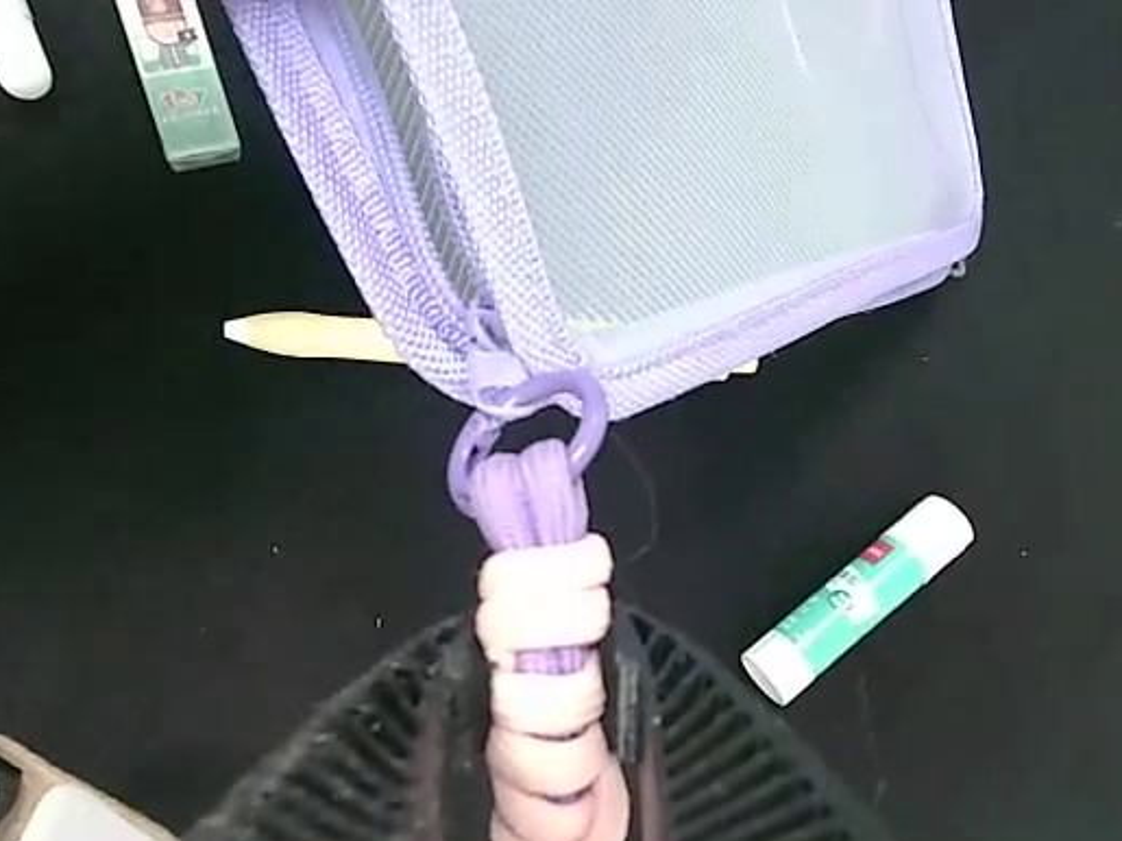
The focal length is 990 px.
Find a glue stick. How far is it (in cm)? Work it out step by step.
Location: (857, 595)
Edge pixels: (838, 573), (879, 621)
Size in the image = sqrt((879 - 838)^2 + (621 - 573)^2) = 63 px
Real size: about 1.9 cm
Distance = focal length * real size / size in the image = 990 * 1.9 / 63 = 29.9 cm
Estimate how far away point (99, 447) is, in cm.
23.7
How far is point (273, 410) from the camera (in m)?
0.250
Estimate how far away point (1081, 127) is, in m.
0.329
